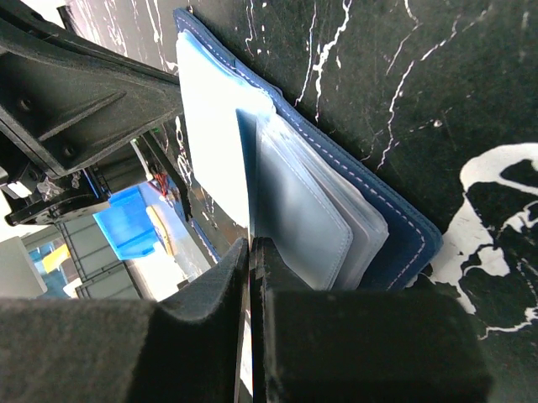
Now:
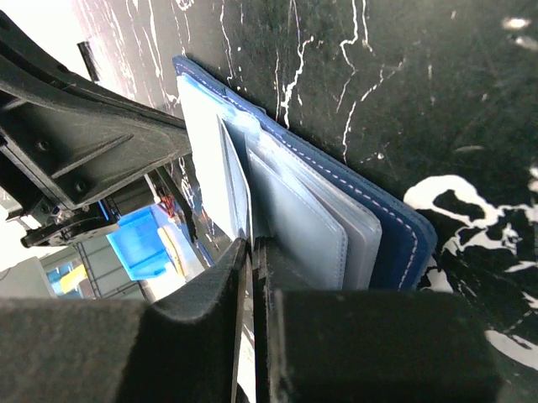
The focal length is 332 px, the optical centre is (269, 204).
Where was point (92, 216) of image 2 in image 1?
[82, 193]
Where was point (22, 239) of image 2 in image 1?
[6, 217]
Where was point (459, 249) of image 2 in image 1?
[526, 225]
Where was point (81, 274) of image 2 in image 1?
[63, 254]
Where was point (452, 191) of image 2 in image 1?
[529, 161]
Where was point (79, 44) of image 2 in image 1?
[58, 8]
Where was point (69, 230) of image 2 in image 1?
[57, 208]
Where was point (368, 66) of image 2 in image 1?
[437, 18]
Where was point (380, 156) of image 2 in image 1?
[437, 124]
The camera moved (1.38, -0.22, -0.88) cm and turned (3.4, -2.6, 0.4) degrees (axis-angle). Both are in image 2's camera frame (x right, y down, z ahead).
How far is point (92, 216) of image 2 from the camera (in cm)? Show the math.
In image 1: (82, 193)
Lens distortion: small
With the camera's turn undone = (82, 193) rotated by (-3.4, 2.6, -0.4) degrees = (101, 214)
Parallax in x = 101 - 92 = 9 px, too small to triangulate
Depth ≈ 35.5 cm
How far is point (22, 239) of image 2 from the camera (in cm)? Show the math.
In image 1: (6, 217)
Lens distortion: small
With the camera's turn undone = (6, 217) rotated by (-3.4, 2.6, -0.4) degrees = (29, 238)
Parallax in x = 29 - 22 = 7 px, too small to triangulate
Depth ≈ 33.7 cm
